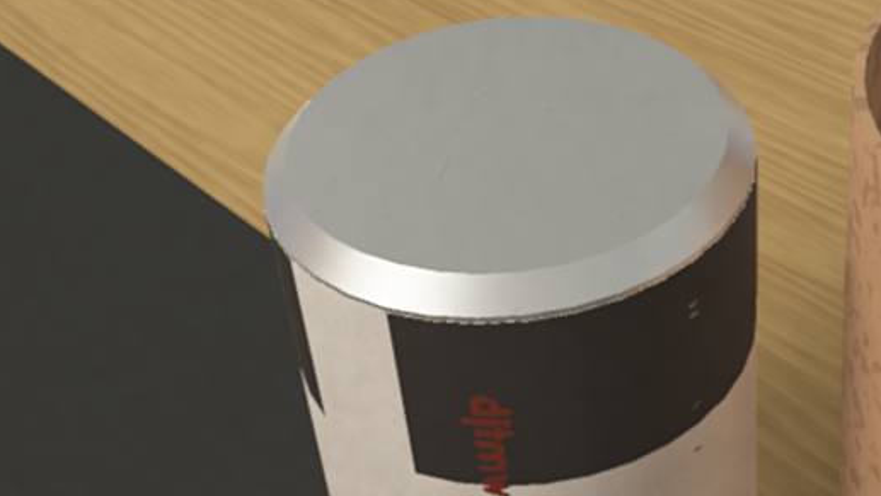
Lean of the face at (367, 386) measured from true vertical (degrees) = 0 deg
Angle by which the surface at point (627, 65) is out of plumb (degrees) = 90 deg
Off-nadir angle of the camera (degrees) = 52 deg
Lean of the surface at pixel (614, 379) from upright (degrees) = 0 deg
